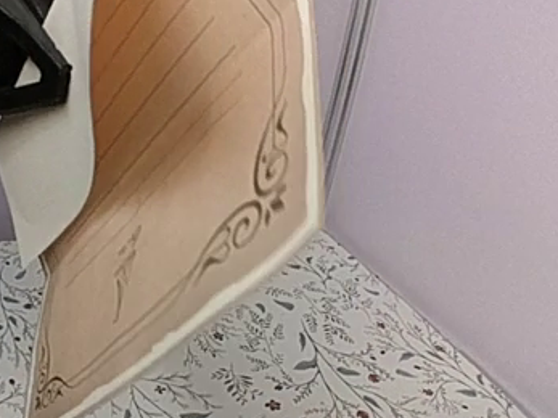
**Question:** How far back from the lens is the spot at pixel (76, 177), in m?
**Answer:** about 0.208 m

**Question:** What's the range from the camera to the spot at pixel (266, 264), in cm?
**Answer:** about 10.3 cm

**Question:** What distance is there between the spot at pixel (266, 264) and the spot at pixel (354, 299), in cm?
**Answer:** about 74.4 cm

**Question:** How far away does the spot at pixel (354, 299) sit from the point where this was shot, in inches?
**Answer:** about 32.5 in

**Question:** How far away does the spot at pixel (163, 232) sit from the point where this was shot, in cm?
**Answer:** about 14.4 cm

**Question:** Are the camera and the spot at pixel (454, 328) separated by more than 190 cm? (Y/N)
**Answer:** N

